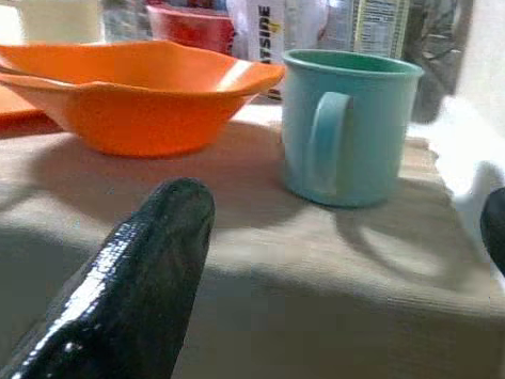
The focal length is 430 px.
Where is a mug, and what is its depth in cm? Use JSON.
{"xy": [346, 125], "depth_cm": 21.5}
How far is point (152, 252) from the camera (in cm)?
6.8
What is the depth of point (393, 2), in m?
0.46
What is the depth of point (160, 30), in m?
0.49
